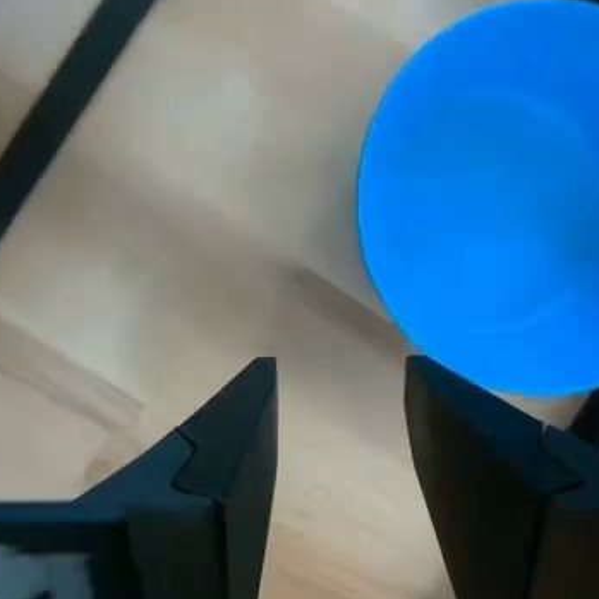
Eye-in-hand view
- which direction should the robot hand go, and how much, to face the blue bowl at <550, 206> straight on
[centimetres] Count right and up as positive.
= (8.5, 1.2)
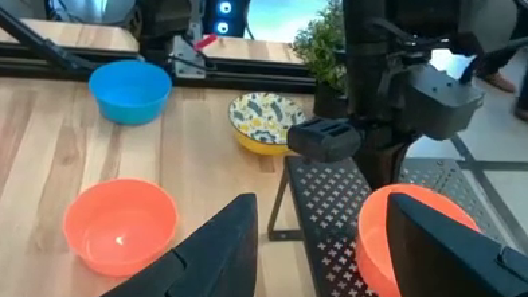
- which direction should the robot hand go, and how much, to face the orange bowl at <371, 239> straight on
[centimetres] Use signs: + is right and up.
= (5.6, -14.7)
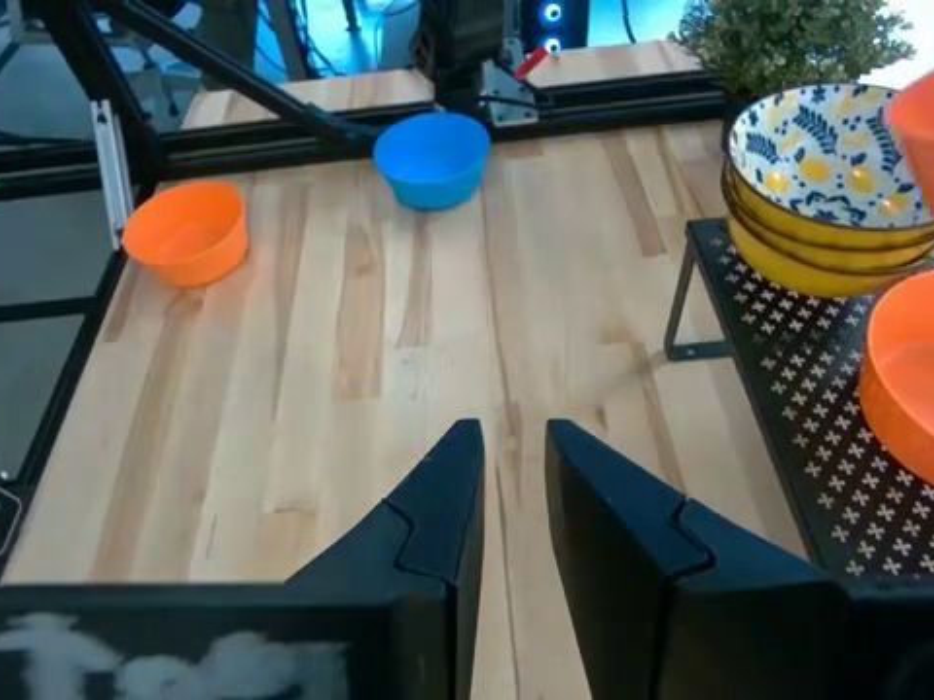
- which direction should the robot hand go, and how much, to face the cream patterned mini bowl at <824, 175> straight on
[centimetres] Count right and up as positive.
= (19.6, 2.1)
